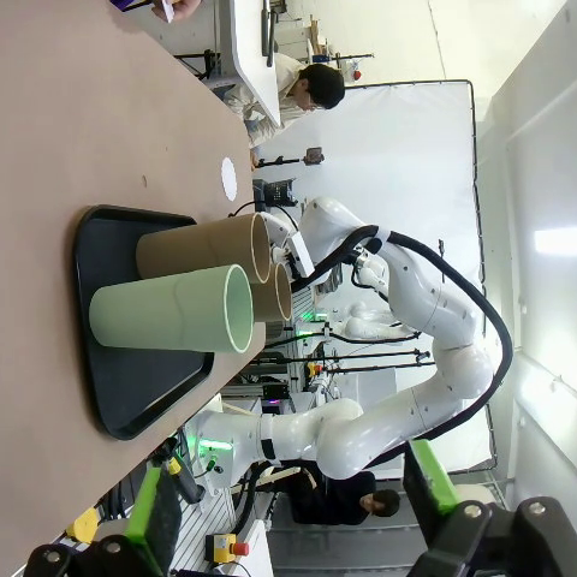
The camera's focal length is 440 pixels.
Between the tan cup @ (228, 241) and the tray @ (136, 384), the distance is 211 mm.
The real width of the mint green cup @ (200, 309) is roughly 71 mm.
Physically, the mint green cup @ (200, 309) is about 175 mm in length.
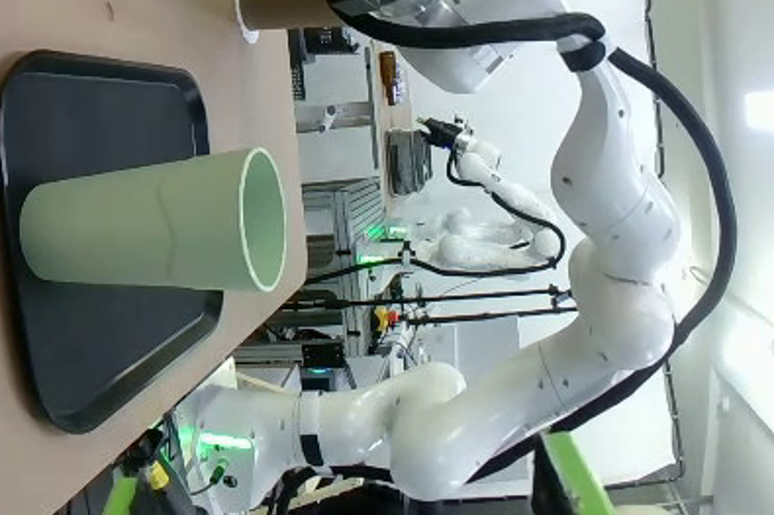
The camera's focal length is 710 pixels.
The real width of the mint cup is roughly 71 mm.
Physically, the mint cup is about 176 mm in length.
